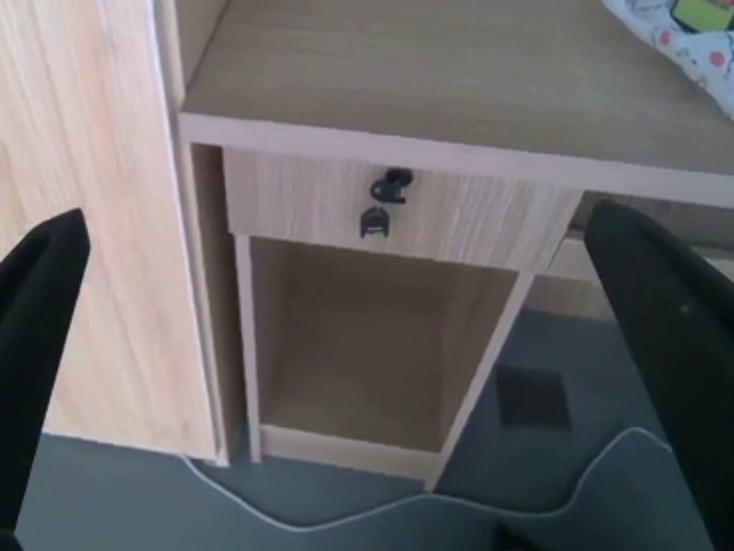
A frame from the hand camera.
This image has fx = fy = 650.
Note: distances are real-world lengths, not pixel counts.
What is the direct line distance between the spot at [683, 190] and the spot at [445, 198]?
6.7 inches
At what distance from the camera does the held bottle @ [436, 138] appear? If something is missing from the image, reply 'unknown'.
unknown
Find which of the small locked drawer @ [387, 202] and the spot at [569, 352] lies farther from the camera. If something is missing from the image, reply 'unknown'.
the spot at [569, 352]
